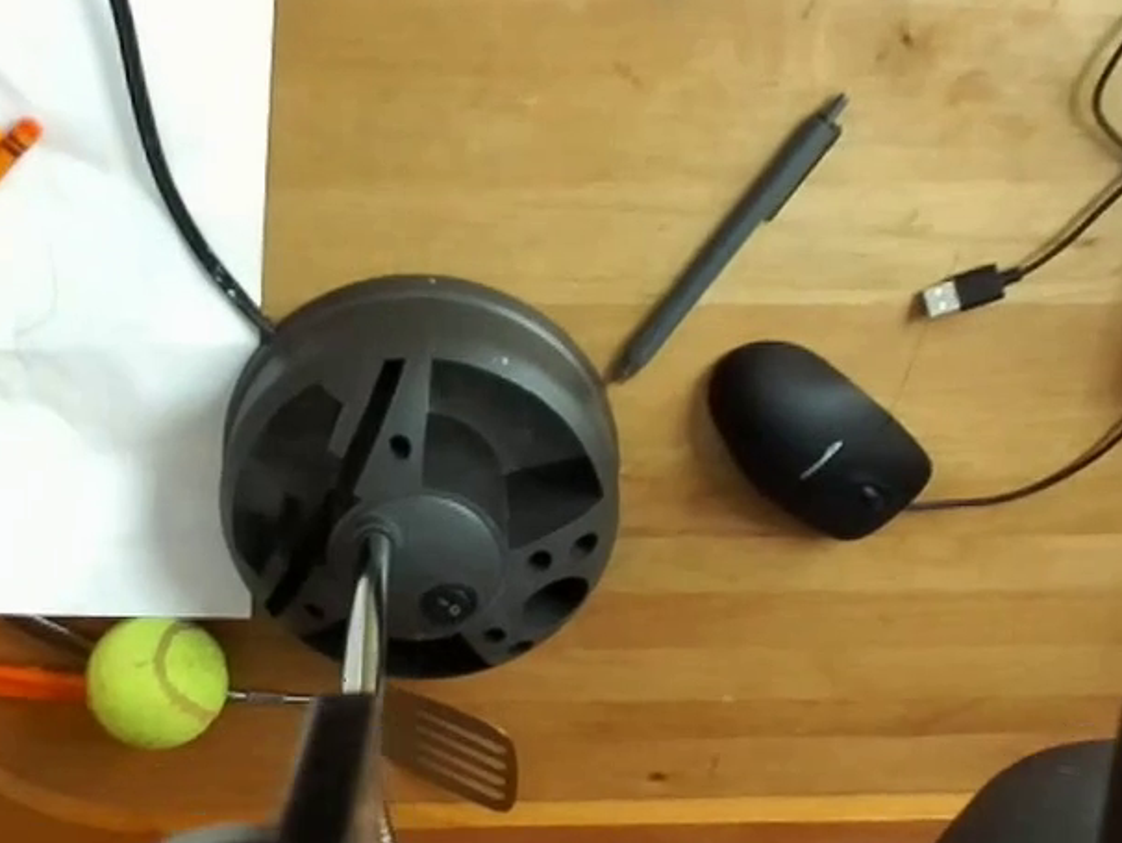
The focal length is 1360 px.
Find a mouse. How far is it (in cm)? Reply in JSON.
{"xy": [819, 440], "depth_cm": 56.5}
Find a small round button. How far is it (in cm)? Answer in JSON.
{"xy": [447, 601], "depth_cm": 53.2}
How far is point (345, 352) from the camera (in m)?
0.514
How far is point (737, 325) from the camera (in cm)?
56.7
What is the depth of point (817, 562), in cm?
63.2
